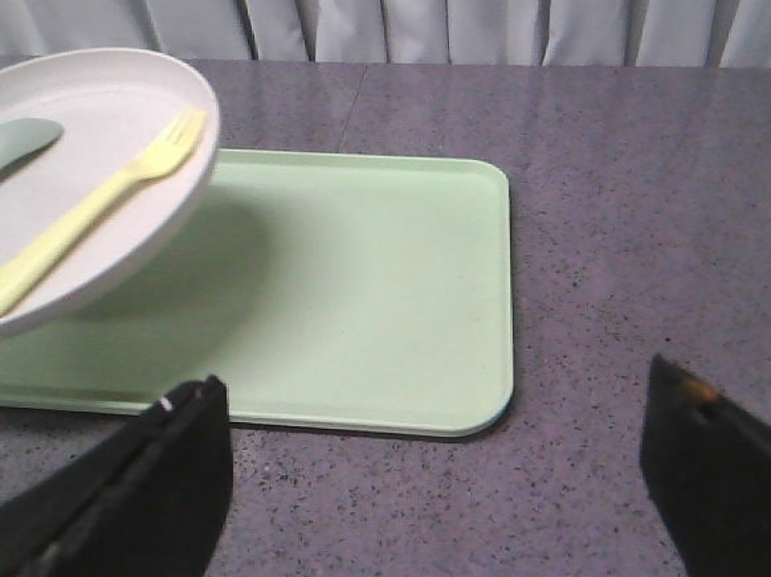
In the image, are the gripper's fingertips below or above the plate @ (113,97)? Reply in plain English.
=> The gripper's fingertips appear below the plate @ (113,97) in the image.
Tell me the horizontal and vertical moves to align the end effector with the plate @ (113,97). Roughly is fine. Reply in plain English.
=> 211 mm to the left and 9 mm up, roughly.
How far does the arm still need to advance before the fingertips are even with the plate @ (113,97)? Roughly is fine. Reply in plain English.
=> Roughly 347 mm ahead of the tips.
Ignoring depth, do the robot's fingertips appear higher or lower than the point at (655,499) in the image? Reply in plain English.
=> In the image, the robot's fingertips appear higher than the point at (655,499).
